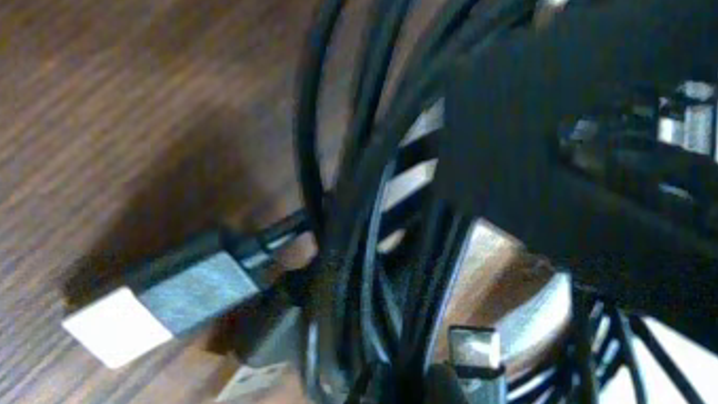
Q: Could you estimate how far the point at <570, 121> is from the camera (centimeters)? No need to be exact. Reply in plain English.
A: The photo places the point at <570, 121> at a depth of 7cm.
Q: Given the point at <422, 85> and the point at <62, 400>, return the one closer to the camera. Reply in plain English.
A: For the point at <422, 85> versus the point at <62, 400>, closer to the camera is the point at <422, 85>.
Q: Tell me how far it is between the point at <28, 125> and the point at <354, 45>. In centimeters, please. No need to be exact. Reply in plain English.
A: From the point at <28, 125> to the point at <354, 45> it is 5cm.
